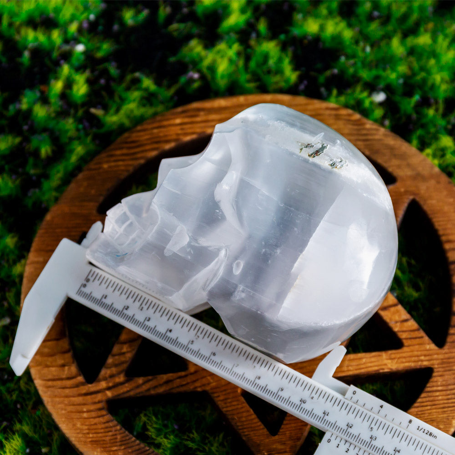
The camera is separated from the surface at x=159, y=128 by 321 mm.
The distance between the lens and the caliper measuring jaw at x=48, y=297 is 291 mm.
Measured from the camera, the white crystal skull at x=262, y=234 is 259 mm away.
A straight line from the white crystal skull at x=262, y=234 to the caliper measuring jaw at x=48, y=297 would be 97 mm long.
